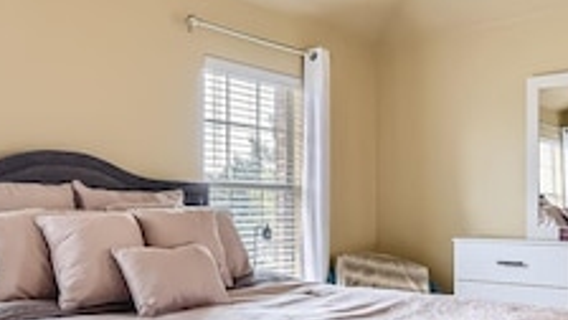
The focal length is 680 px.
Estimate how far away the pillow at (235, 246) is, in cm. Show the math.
Edge pixels: (222, 207), (244, 282)
True span ≈ 35.5 cm
Apparent span = √((244 − 222)² + (282 − 207)²) = 78 px
Distance from the camera = focal length × true span / apparent span = 680 × 35.5 / 78 = 309.5 cm
